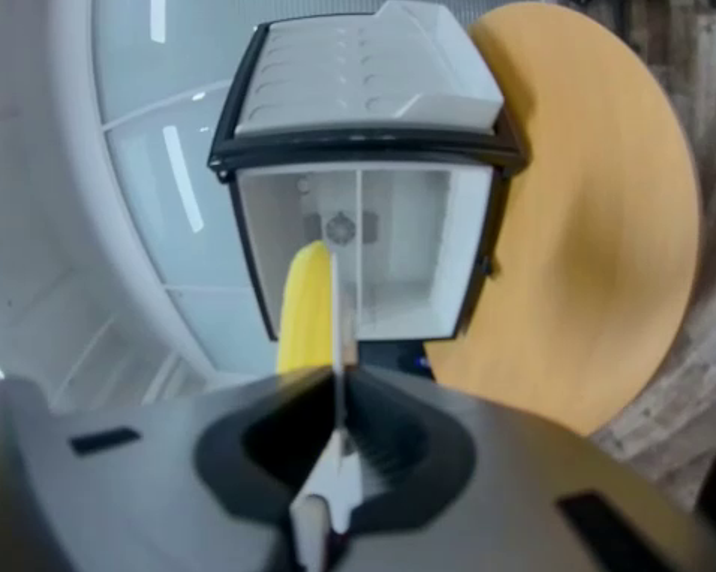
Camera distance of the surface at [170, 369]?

173.2 cm

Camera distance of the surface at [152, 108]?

61.5 cm

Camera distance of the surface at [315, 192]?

51.3 cm

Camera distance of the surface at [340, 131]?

24.5 cm

